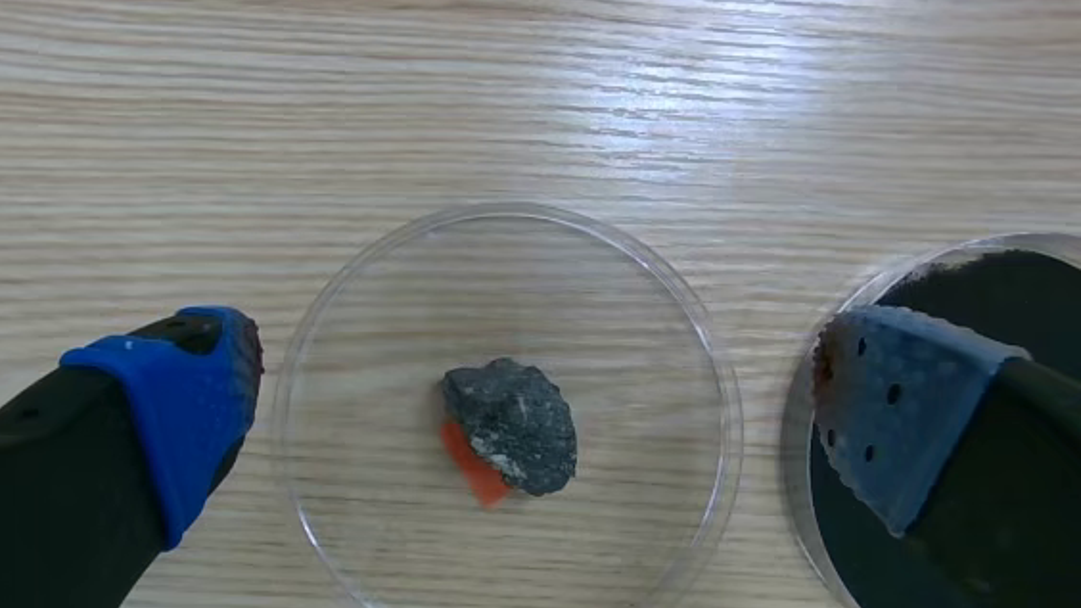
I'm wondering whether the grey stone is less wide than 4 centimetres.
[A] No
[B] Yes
B
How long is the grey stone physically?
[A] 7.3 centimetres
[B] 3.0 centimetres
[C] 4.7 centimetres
B
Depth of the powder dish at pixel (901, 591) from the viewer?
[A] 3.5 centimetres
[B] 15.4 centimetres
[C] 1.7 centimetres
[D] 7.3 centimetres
B
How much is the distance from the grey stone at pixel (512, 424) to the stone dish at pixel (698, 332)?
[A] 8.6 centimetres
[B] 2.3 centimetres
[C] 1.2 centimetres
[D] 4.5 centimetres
D
